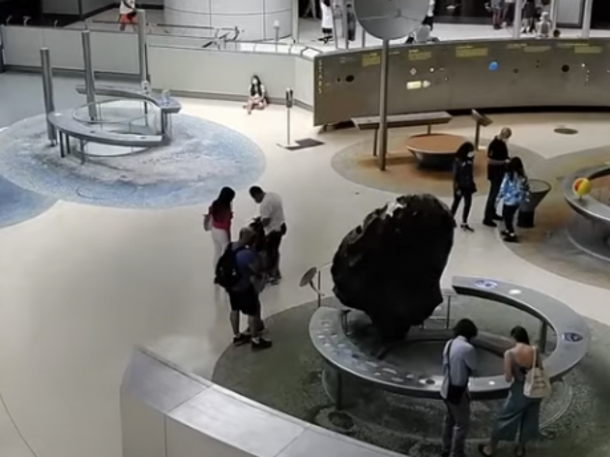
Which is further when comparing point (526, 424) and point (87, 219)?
point (87, 219)

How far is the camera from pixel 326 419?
424 inches

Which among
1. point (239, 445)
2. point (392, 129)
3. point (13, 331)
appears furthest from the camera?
point (392, 129)

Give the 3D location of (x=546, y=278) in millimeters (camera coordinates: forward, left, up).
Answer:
(14358, -3312, -684)

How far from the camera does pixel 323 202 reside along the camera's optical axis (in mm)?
17280

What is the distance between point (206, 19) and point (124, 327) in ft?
58.1

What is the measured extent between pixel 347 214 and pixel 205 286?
139 inches

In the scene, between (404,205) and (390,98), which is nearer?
(404,205)

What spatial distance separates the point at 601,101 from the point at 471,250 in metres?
8.97

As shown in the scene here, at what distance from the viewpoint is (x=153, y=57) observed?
24.2 meters

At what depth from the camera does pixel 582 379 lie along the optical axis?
38.2ft

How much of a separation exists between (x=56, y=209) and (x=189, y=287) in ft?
13.4

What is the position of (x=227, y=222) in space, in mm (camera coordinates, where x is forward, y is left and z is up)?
(13799, 1025, 79)

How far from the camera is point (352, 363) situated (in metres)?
10.6

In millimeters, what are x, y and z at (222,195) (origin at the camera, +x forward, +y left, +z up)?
(13666, 1085, 427)

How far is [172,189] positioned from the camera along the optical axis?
17.9m

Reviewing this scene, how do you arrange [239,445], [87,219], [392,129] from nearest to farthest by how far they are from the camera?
1. [239,445]
2. [87,219]
3. [392,129]

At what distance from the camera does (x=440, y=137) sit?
19561mm

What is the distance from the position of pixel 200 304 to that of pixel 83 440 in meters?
3.36

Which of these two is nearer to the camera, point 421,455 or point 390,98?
point 421,455

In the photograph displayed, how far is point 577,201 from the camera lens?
49.8 ft

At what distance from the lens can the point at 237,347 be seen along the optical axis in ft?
40.4

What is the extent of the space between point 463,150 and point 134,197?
5.60 meters
